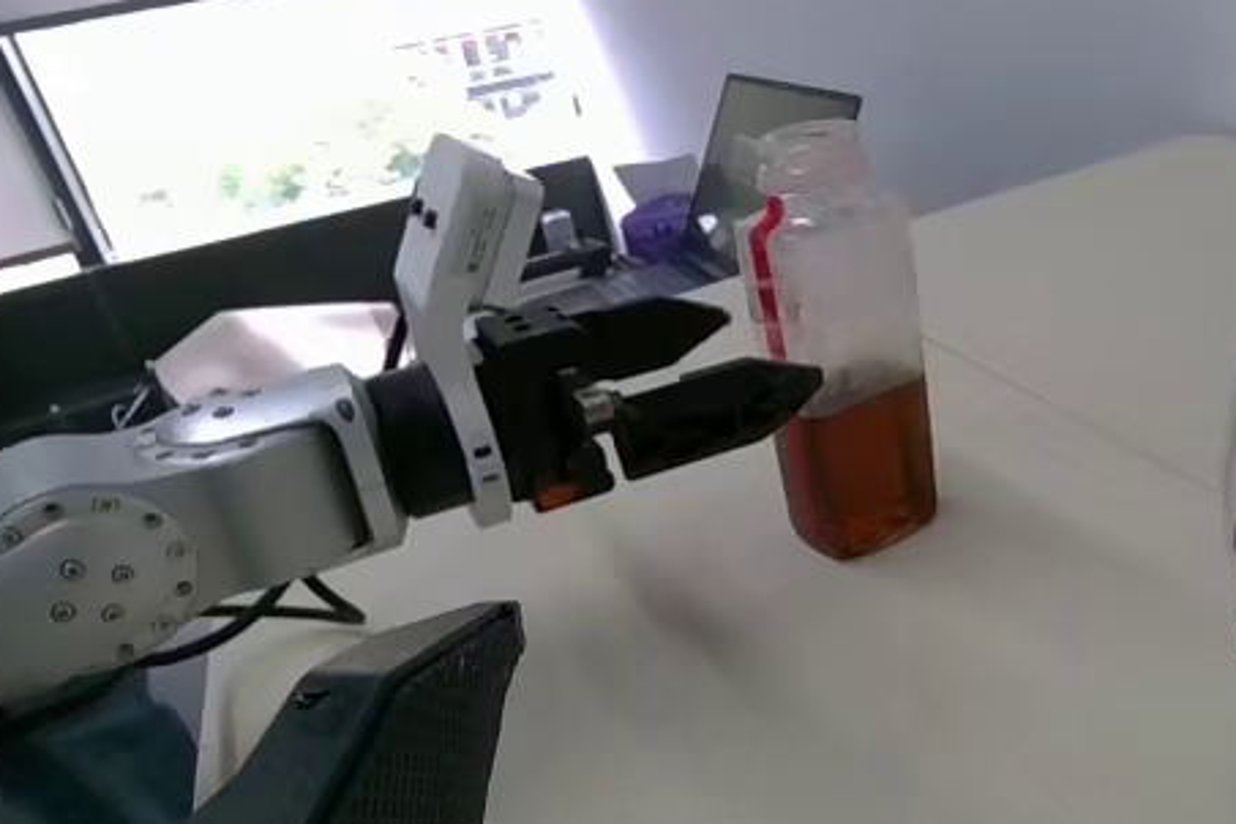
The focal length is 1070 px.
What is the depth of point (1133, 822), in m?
0.278
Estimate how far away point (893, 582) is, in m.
0.399
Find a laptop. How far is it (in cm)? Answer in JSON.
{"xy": [754, 105], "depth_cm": 91.6}
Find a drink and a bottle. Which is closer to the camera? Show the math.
Drink: at (858, 465), depth ≈ 40.0 cm
Bottle: at (828, 260), depth ≈ 35.8 cm
Comparison: 35.8 < 40.0
Closer to the camera: bottle
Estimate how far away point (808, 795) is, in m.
0.313
